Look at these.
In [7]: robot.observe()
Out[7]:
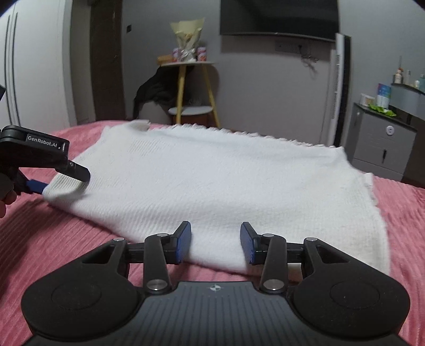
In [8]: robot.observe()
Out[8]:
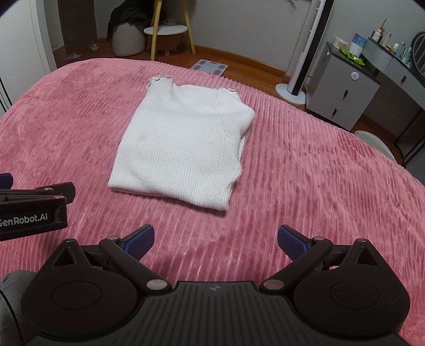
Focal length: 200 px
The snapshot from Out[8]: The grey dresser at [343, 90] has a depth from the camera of 1.04 metres.
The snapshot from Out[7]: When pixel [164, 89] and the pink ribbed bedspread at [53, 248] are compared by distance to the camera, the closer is the pink ribbed bedspread at [53, 248].
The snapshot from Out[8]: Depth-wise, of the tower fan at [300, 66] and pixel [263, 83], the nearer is the tower fan at [300, 66].
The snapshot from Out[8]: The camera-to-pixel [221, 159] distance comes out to 0.29 metres.
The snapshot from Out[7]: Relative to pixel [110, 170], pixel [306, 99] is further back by 1.16 metres.
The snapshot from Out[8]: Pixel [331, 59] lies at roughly 0.92 metres from the camera.
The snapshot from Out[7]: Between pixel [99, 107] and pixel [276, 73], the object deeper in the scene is pixel [99, 107].
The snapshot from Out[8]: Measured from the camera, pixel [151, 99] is 0.35 metres away.
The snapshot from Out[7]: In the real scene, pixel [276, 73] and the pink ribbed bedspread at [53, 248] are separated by 1.70 metres, point to point.
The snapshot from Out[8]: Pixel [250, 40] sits 1.43 metres from the camera.
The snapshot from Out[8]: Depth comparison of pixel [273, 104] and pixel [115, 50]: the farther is pixel [115, 50].
